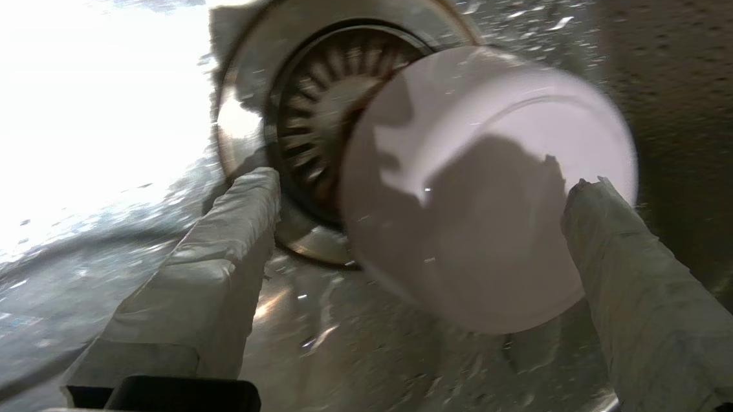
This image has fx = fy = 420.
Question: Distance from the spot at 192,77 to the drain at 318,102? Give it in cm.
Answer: About 5 cm.

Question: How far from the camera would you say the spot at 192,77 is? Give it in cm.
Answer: About 15 cm.

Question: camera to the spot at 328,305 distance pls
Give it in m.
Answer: About 0.19 m.

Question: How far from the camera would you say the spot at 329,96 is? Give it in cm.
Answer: About 17 cm.

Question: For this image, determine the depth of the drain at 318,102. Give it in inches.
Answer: About 7 in.

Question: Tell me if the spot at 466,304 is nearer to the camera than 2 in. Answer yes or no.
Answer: No.

